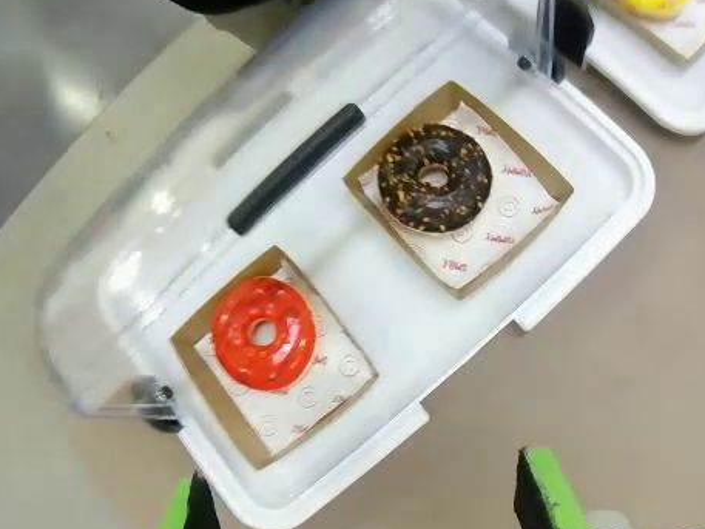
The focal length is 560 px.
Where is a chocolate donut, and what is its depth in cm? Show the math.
Location: (435, 208)
Edges: (378, 178), (491, 178)
Size in the image = 491 − 378 = 113 px
Physical size ≈ 9.1 cm
Distance = focal length × physical size ÷ size in the image = 560 × 9.1 ÷ 113 = 45.1 cm
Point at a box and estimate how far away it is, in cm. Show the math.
Location: (449, 96)
Edges: (396, 125), (521, 251)
Size in the image = √((521 − 396)² + (251 − 125)²) = 177 px
Physical size ≈ 14.6 cm
Distance = focal length × physical size ÷ size in the image = 560 × 14.6 ÷ 177 = 46.2 cm
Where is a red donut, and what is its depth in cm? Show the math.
Location: (272, 366)
Edges: (263, 276), (263, 389)
Size in the image = 389 − 276 = 113 px
Physical size ≈ 9.3 cm
Distance = focal length × physical size ÷ size in the image = 560 × 9.3 ÷ 113 = 46.1 cm
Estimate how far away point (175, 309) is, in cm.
50.5
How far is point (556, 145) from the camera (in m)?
0.42
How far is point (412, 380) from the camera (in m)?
0.44
